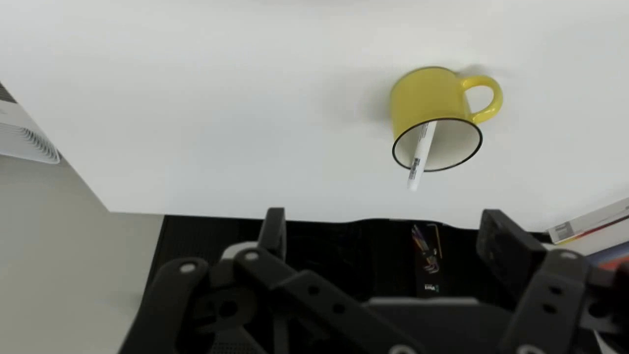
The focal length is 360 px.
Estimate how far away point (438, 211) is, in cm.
71.1
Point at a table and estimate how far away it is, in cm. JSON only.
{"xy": [221, 123], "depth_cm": 49.6}
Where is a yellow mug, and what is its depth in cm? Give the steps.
Location: (426, 96)
Endpoints: (446, 69), (446, 168)
Span in pixels = 168 - 69 = 99 px
Actual span ≈ 11.5 cm
Depth = focal length · actual span / span in pixels = 360 · 11.5 / 99 = 41.8 cm
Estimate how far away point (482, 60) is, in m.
0.405
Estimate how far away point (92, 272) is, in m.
0.912
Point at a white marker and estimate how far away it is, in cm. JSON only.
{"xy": [421, 156], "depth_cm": 42.1}
